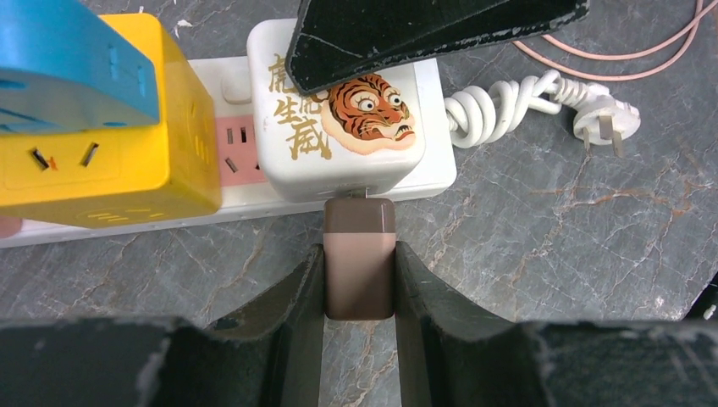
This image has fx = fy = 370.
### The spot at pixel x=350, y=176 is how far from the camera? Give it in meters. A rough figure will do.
0.12 meters from the camera.

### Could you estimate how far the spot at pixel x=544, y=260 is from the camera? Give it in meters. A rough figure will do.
0.21 meters or so.

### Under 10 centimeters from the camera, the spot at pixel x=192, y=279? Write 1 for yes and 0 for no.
0

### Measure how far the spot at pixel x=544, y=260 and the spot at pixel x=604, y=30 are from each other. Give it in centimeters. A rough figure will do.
About 16 centimeters, straight-line.

